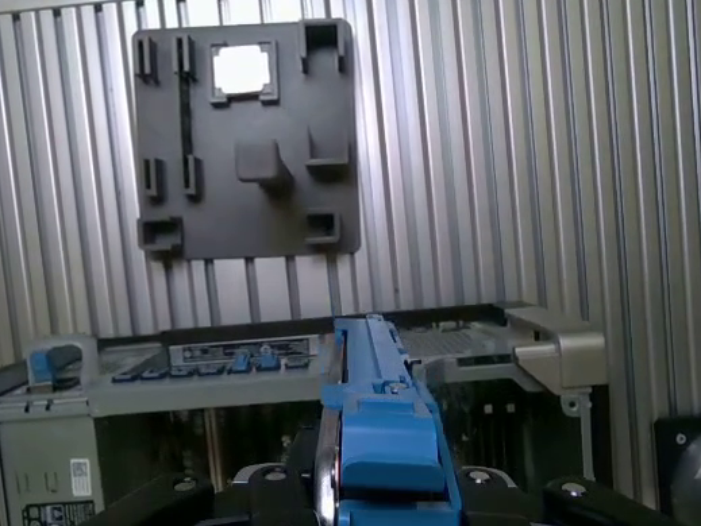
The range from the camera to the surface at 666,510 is 21.3 in.
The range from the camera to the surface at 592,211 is 20.4 in.
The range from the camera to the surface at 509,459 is 19.9 in.
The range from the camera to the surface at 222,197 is 19.6 in.
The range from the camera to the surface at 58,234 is 19.5 in.
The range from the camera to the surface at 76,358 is 15.0 in.
